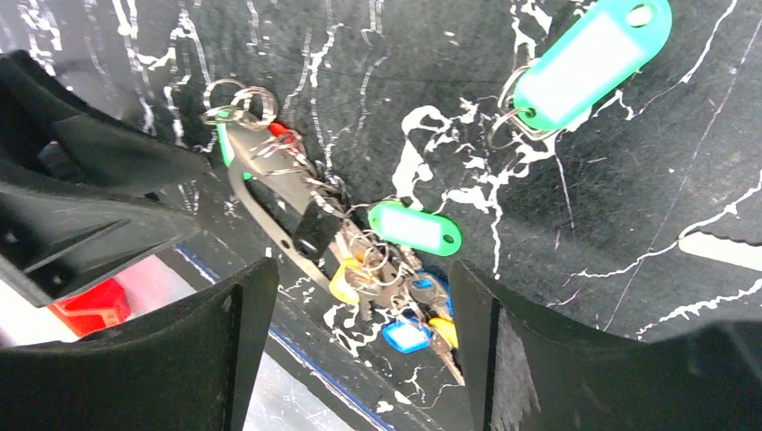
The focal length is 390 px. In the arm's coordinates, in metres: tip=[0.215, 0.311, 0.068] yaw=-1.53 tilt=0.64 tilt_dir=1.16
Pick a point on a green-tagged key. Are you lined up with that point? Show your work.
Green-tagged key: pixel (411, 228)
Spot straight below the gripper: (426, 202)
Offset right in the picture: about -0.005 m
Offset up in the picture: about -0.015 m
Picture right, in the arm's axes = (cos(yaw), sin(yaw)) = (cos(-1.53), sin(-1.53)) = (0.041, -0.999)
Picture up, in the arm's axes = (-sin(yaw), cos(yaw)) = (0.999, 0.041)
Move = offset right * picture right + offset up * picture up = -0.005 * (0.041, -0.999) + (-0.015) * (0.999, 0.041) = (-0.015, 0.004) m
Goal = tip + move = (0.215, 0.311) + (-0.015, 0.004) = (0.200, 0.315) m
Length of the move = sqrt((-0.015)^2 + 0.004^2) = 0.016 m
Lined up (within 0.02 m)? 0.016 < 0.02, so yes
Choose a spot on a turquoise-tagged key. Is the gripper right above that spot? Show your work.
Turquoise-tagged key: pixel (615, 39)
Spot straight below the gripper: (426, 202)
Offset right in the picture: about 0.058 m
Offset up in the picture: about 0.079 m
Picture right, in the arm's axes = (cos(yaw), sin(yaw)) = (cos(-1.53), sin(-1.53)) = (0.041, -0.999)
Picture up, in the arm's axes = (-sin(yaw), cos(yaw)) = (0.999, 0.041)
Move = offset right * picture right + offset up * picture up = 0.058 * (0.041, -0.999) + 0.079 * (0.999, 0.041) = (0.081, -0.055) m
Goal = tip + move = (0.215, 0.311) + (0.081, -0.055) = (0.296, 0.256) m
Length of the move = sqrt(0.081^2 + (-0.055)^2) = 0.098 m
Lined up (within 0.02 m)? 0.098 >= 0.02, so no
